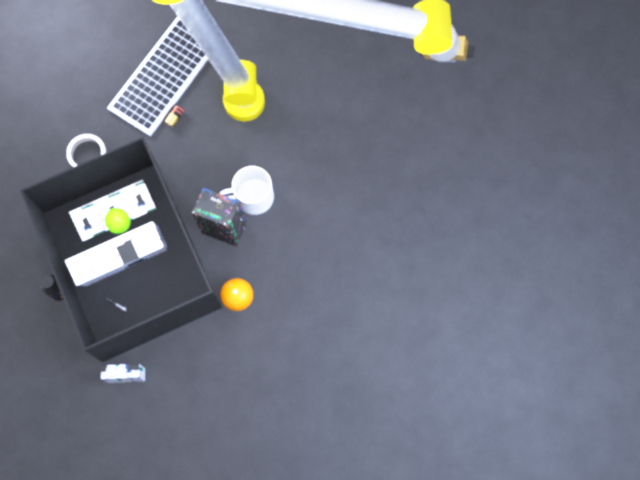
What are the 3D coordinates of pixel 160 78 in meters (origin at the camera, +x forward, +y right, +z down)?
(2.447, -0.396, -0.401)

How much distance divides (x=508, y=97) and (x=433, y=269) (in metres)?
0.478

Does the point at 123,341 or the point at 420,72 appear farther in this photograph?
the point at 420,72

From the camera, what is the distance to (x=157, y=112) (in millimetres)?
2419

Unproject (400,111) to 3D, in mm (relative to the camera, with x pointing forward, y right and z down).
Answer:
(2425, 198, -316)

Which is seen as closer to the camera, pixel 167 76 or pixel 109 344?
pixel 109 344

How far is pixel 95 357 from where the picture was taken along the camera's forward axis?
7.228 ft

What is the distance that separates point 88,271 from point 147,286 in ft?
0.603

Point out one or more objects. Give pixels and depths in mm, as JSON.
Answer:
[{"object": "keyboard", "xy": [160, 79], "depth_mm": 2443}]

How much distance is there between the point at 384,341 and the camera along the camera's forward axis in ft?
7.456

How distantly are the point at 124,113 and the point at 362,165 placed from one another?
0.599m

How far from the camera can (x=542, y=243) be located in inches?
91.64

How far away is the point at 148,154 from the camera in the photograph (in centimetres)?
232.9

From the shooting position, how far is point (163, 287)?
91.12 inches

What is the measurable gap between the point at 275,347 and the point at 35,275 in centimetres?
59.6

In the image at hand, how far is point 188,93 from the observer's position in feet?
8.038

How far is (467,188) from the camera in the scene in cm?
236.8
